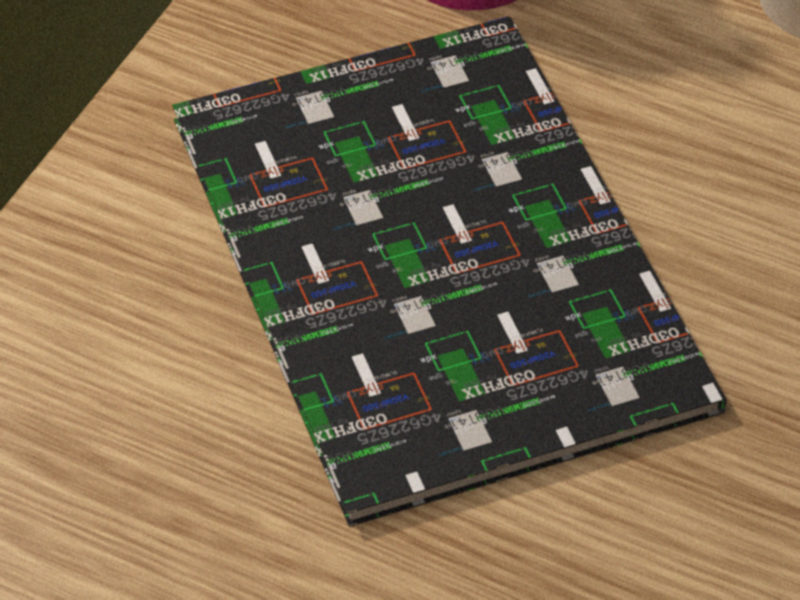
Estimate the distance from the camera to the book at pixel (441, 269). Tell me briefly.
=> Roughly 100.6 cm from the viewpoint.
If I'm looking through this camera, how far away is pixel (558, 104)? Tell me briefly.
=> Pixel (558, 104) sits about 106.2 cm away.
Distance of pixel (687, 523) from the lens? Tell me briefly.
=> Looks like 94.0 cm.
